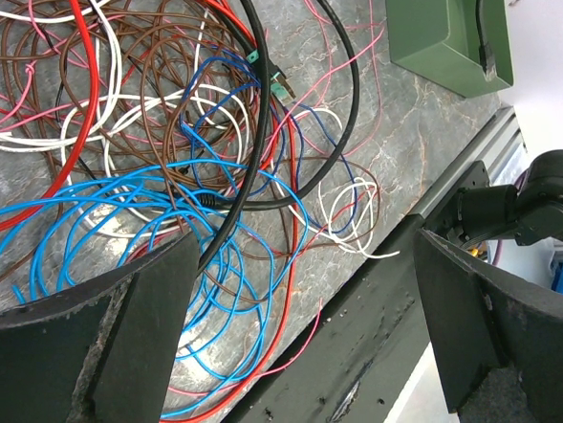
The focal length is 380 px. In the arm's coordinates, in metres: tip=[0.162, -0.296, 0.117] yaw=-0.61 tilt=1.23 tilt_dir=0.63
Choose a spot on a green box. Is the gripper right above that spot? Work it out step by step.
Green box: at (434, 44)
Where the gripper would land: (210, 252)
Offset right in the image ~ 0.213 m
Offset up in the image ~ 0.210 m
Image right, in the arm's axes = (cos(yaw), sin(yaw)) = (cos(-0.61), sin(-0.61)) = (0.820, -0.573)
Image up, in the arm's axes = (-sin(yaw), cos(yaw)) = (0.573, 0.820)
Move = offset right * image right + offset up * image up = 0.213 * (0.820, -0.573) + 0.210 * (0.573, 0.820) = (0.295, 0.050) m
Target = tip + move = (0.162, -0.296) + (0.295, 0.050) = (0.457, -0.246) m
Distance to move = sqrt(0.295**2 + 0.050**2) = 0.299 m
Lined up (within 0.02 m)? 0.299 >= 0.02, so no
